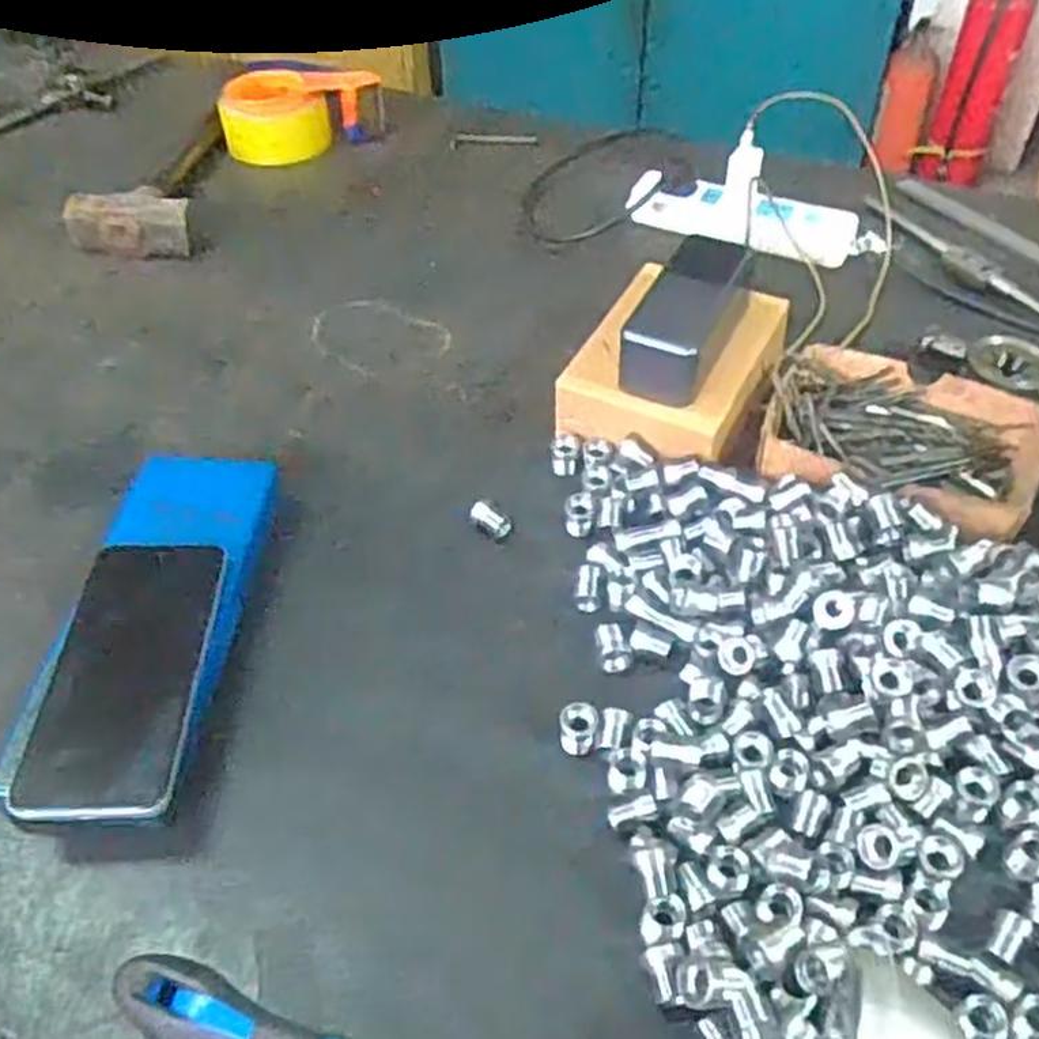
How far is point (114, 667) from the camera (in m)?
0.499
